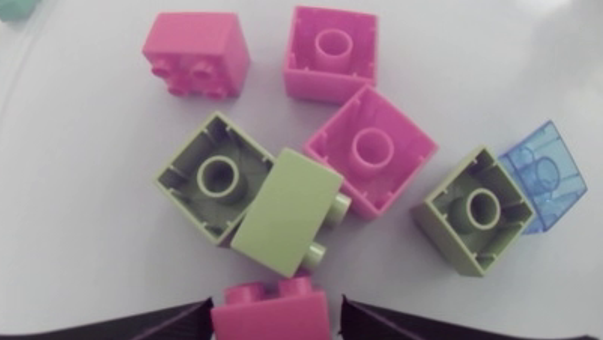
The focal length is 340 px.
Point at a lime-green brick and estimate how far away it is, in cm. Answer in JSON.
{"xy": [290, 212], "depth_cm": 9.2}
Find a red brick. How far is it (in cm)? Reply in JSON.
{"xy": [277, 327], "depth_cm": 9.2}
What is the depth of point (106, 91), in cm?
13.7
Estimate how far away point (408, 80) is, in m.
0.124
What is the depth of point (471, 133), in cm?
11.9
